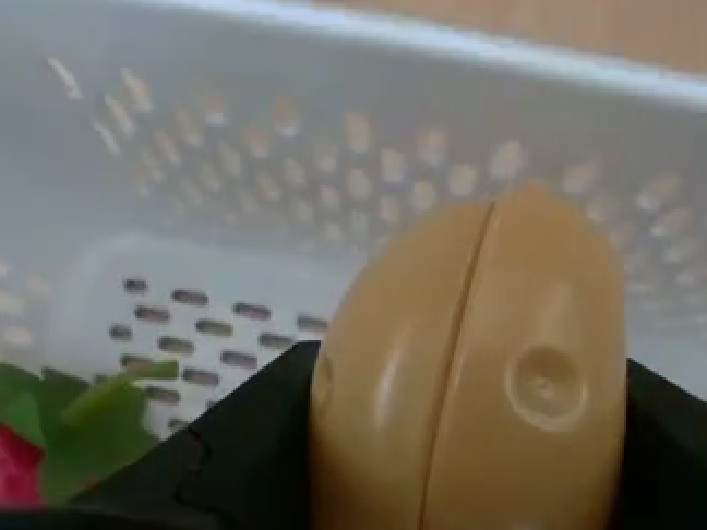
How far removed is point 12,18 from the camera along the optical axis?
9.5 centimetres

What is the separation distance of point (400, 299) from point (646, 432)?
3.2cm

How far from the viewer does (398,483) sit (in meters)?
0.069

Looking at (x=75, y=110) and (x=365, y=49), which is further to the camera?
(x=75, y=110)

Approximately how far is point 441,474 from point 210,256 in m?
0.103

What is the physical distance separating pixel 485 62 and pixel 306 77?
0.025 meters

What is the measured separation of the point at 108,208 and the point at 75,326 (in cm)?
2.7

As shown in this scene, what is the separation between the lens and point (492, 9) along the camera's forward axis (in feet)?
0.586

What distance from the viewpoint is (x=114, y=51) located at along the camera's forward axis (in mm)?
99

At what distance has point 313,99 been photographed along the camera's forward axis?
99 millimetres

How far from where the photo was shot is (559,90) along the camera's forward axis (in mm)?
85

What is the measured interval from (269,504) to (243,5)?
0.190ft

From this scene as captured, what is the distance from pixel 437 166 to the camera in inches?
4.22

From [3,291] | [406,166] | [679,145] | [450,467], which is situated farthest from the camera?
[3,291]

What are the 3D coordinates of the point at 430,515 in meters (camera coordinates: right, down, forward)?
(0.008, 0.024, 0.069)

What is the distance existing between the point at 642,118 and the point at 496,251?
3.1cm

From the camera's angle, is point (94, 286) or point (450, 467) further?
point (94, 286)

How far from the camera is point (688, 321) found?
5.42 inches

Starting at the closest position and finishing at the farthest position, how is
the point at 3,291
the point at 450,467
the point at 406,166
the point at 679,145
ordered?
the point at 450,467 → the point at 679,145 → the point at 406,166 → the point at 3,291

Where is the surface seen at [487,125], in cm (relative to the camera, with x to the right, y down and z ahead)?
(1.8, -1.9, 9.5)

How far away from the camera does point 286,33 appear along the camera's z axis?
8.7 cm

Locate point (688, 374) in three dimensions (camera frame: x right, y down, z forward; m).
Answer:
(0.073, 0.024, 0.150)
